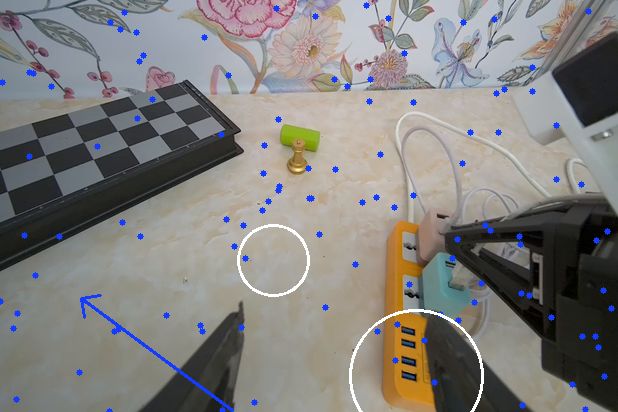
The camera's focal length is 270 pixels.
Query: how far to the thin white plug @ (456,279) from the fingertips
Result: 14.9 cm
